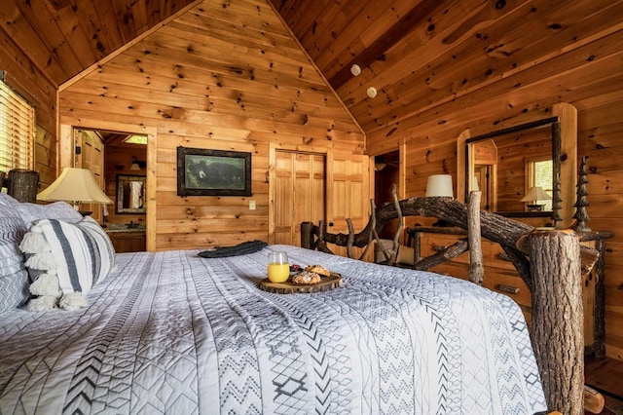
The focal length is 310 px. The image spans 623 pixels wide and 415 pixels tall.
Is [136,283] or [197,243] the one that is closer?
[136,283]

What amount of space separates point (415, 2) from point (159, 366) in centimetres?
333

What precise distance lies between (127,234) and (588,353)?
5112 millimetres

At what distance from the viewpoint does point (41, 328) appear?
28.6 inches

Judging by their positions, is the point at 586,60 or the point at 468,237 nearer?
the point at 468,237

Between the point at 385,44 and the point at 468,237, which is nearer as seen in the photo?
the point at 468,237

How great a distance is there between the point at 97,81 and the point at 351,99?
3106 mm

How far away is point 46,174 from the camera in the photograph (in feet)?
9.20

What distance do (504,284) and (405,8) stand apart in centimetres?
263

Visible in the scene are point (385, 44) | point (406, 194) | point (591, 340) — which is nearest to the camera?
point (591, 340)

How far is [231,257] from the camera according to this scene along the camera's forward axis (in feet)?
6.39

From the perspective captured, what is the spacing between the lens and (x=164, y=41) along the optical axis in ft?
11.9

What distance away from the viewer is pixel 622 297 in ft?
7.30

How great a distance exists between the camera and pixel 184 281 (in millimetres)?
1254

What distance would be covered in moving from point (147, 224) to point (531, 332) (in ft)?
11.8

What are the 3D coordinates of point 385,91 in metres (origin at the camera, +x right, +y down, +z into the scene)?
(0.94, -1.48, 3.93)

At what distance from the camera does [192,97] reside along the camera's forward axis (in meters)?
3.77

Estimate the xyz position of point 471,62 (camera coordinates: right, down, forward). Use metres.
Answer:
(1.56, -1.41, 3.02)

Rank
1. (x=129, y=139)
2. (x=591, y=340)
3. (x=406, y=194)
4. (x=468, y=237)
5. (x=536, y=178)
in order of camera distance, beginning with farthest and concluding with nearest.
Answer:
(x=129, y=139) → (x=406, y=194) → (x=536, y=178) → (x=591, y=340) → (x=468, y=237)

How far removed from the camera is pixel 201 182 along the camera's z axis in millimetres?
3801

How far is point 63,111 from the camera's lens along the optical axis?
3.21 metres

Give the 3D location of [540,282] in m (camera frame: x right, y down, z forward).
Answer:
(0.84, 0.27, 1.13)

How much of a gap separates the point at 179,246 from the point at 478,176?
346 centimetres
